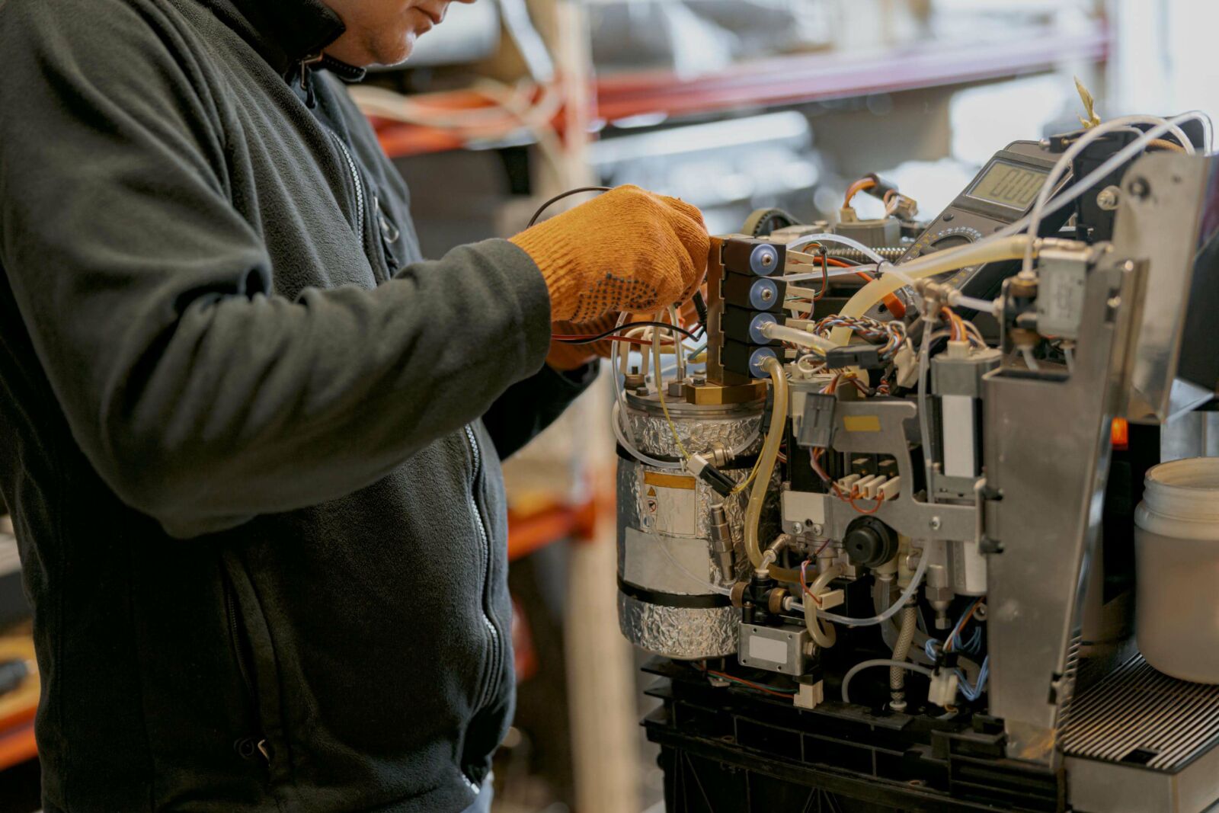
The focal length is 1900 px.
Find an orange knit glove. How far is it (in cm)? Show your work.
Location: (619, 254)
Edge pixels: (539, 266), (707, 241)
Span in pixels = sqrt((707 - 539)^2 + (266 - 241)^2) = 170 px
Physical span ≈ 11.0 cm
Depth = focal length * physical span / span in pixels = 1900 * 11.0 / 170 = 122.9 cm
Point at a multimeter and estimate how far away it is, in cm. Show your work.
Location: (993, 211)
Edge pixels: (944, 280), (1048, 150)
Span in pixels = sqrt((1048 - 944)^2 + (280 - 150)^2) = 166 px
Physical span ≈ 11.2 cm
Depth = focal length * physical span / span in pixels = 1900 * 11.2 / 166 = 128.2 cm
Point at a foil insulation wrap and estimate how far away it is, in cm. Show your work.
Location: (679, 530)
Edge pixels: (672, 657), (686, 404)
Span in pixels = sqrt((686 - 672)^2 + (657 - 404)^2) = 253 px
Physical span ≈ 16.8 cm
Depth = focal length * physical span / span in pixels = 1900 * 16.8 / 253 = 126.2 cm
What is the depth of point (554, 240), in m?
1.205
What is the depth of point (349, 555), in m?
1.255
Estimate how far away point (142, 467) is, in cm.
108.5
